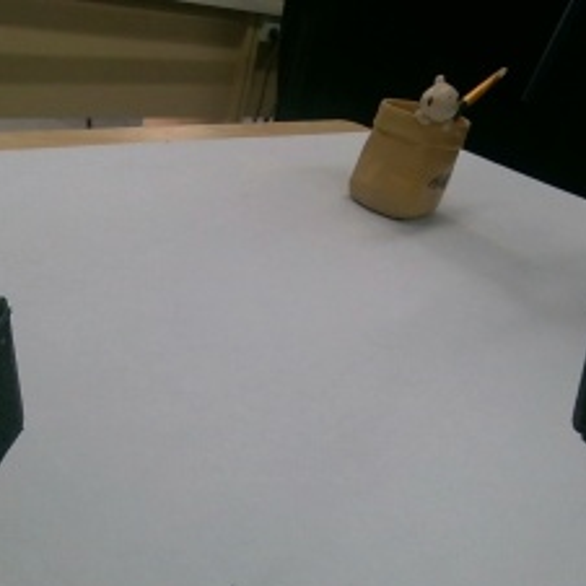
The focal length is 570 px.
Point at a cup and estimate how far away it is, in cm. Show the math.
Pixel: (403, 164)
Edge pixels: (385, 213), (422, 121)
Span in pixels = sqrt((422 - 385)^2 + (213 - 121)^2) = 99 px
Physical span ≈ 7.1 cm
Depth = focal length * physical span / span in pixels = 570 * 7.1 / 99 = 40.9 cm
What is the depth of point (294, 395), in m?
0.24
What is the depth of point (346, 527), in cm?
18.7
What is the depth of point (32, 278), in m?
0.28
